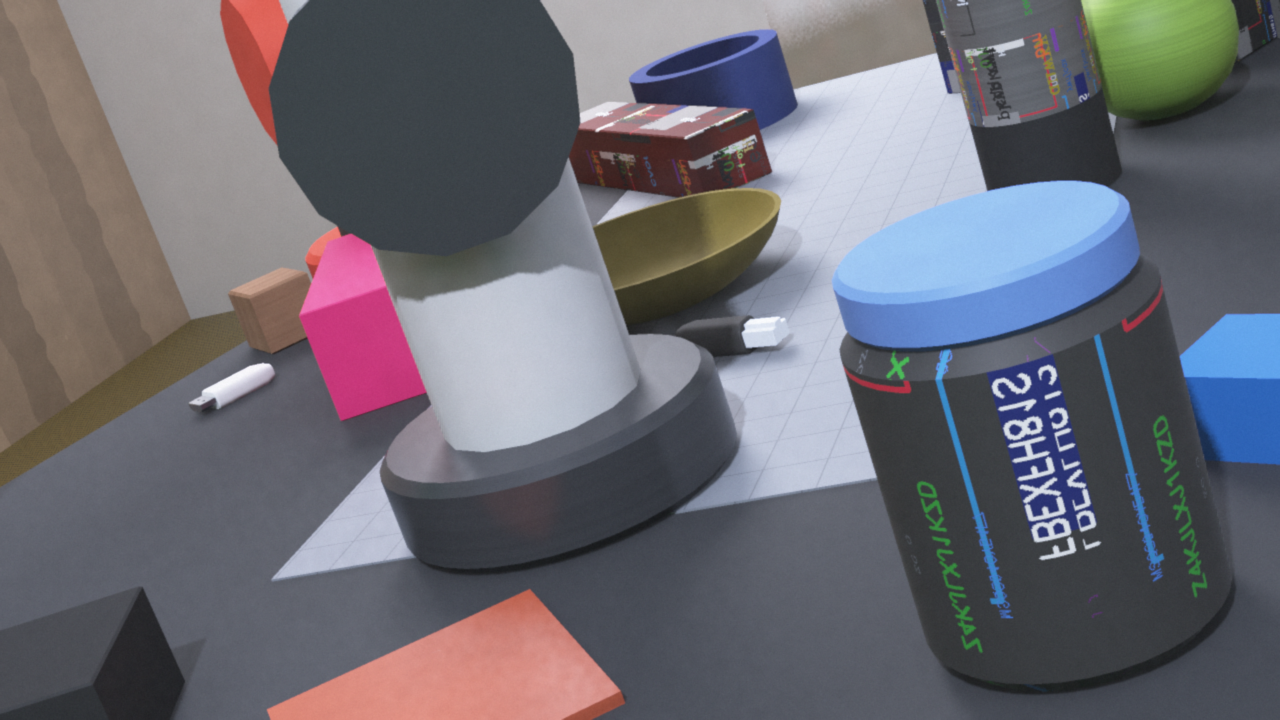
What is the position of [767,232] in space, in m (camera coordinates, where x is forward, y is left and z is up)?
(0.816, -0.057, 0.057)

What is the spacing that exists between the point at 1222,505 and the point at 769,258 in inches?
15.12

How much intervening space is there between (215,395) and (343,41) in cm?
40.0

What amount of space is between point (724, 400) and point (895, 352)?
0.739 feet

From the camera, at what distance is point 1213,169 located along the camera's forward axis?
779 mm

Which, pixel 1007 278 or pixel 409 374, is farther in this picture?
pixel 409 374

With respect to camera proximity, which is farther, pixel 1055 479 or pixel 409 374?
pixel 409 374

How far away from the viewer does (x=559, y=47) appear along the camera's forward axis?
567 mm

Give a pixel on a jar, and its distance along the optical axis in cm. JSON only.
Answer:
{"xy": [1033, 436], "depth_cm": 41.3}

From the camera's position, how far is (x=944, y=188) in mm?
880

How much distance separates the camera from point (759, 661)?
1.651 ft

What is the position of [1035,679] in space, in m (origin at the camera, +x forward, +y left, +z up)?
(0.437, -0.095, -0.077)

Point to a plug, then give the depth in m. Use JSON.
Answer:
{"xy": [734, 334], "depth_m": 0.739}

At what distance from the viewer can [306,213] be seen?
4.69m

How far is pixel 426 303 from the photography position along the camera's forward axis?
61.0cm

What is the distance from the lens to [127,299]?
474.8 centimetres

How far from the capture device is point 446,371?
2.035 ft

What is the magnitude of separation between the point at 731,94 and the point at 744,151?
0.12m

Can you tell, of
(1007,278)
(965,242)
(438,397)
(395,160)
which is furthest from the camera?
(438,397)
